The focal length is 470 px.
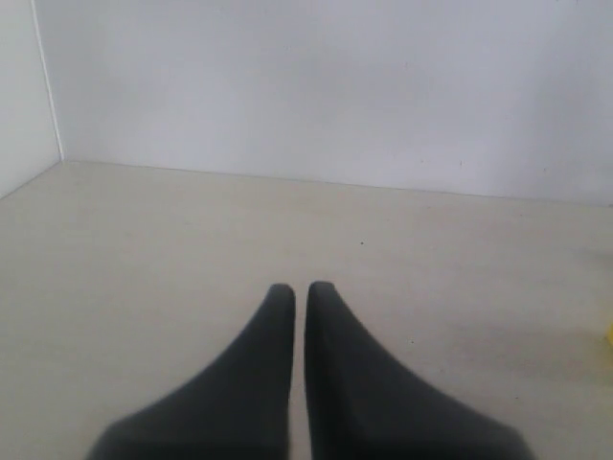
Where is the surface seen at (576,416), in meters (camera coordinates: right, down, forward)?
(0.193, 0.148, 0.338)

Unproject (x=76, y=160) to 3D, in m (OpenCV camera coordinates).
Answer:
(-0.340, -0.072, 0.708)

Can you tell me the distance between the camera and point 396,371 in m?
0.075

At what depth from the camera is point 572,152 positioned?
624 mm

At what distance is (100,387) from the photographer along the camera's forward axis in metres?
0.343

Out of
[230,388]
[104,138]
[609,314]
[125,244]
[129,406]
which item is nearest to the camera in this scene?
[230,388]

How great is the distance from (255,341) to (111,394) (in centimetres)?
30.4

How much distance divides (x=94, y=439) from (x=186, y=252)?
225mm

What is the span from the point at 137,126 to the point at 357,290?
0.407 meters

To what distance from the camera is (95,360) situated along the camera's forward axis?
365 mm

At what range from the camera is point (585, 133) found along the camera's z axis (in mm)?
610

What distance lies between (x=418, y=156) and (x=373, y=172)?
2.54 inches

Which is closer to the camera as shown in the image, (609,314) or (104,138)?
(609,314)

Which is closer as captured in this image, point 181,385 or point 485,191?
point 181,385

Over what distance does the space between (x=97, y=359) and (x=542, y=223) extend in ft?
1.738

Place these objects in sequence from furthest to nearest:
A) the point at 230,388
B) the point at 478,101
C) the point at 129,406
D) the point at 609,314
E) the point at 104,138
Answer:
the point at 104,138
the point at 478,101
the point at 609,314
the point at 129,406
the point at 230,388

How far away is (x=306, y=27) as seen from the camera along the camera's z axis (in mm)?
579

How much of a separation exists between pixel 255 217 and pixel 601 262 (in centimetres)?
39.8

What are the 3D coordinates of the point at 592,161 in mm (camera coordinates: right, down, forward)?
(379, -62, 627)

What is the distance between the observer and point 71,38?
62.0 cm

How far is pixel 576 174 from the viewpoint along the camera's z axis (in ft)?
2.094

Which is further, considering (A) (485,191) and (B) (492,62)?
(A) (485,191)

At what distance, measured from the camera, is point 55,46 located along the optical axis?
0.628 metres
